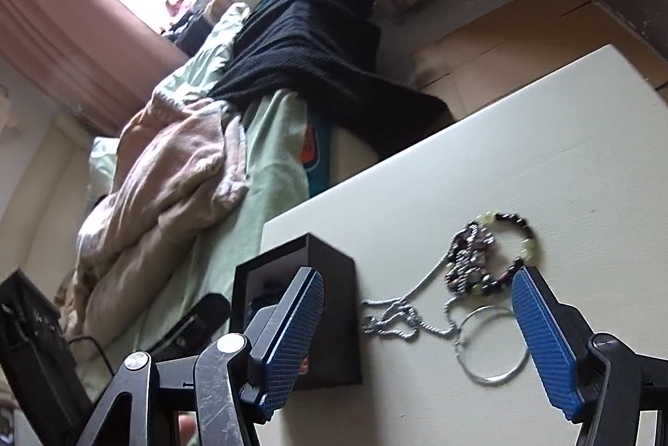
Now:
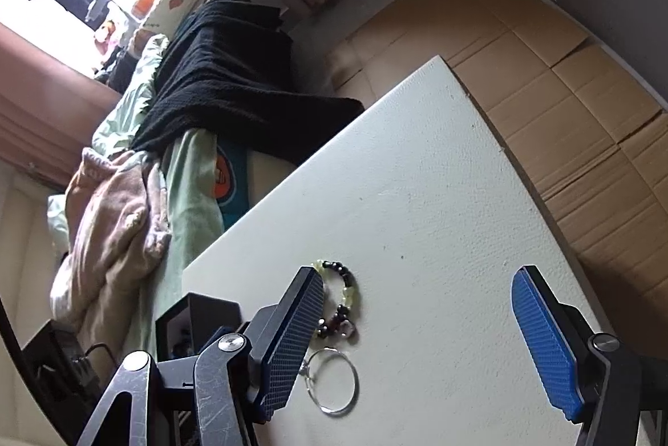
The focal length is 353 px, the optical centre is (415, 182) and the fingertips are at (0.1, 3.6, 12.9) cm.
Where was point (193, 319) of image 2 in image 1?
[310, 263]
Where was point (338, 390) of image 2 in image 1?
[501, 355]
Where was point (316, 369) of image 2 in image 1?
[471, 330]
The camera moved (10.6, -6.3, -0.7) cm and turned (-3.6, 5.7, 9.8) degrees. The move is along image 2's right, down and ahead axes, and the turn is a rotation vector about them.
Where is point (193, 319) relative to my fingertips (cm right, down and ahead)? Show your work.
In image 1: (310, 263)
Lens distortion: too large to triangulate
Depth by eye ≈ 25.3 cm
Right of the camera ≈ -19.9 cm
Down from the camera ≈ 12.3 cm
Offset = (right, down, depth) - fingertips = (-19.9, 12.3, 25.3) - (0.1, 3.6, 12.9) = (-20.0, 8.7, 12.4) cm
Would the fingertips close on that exact spot? no
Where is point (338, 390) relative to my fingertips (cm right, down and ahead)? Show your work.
In image 1: (501, 355)
Lens distortion: too large to triangulate
Depth by eye ≈ 21.7 cm
Right of the camera ≈ -5.5 cm
Down from the camera ≈ 14.9 cm
Offset = (right, down, depth) - fingertips = (-5.5, 14.9, 21.7) - (0.1, 3.6, 12.9) = (-5.6, 11.3, 8.8) cm
Would the fingertips close on that exact spot? no
